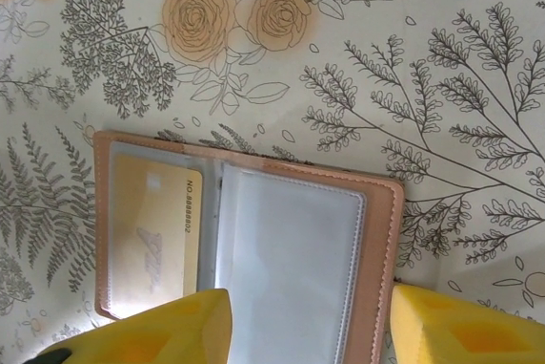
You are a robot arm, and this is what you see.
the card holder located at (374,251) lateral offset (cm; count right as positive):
+2.5
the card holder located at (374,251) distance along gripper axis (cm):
4.5
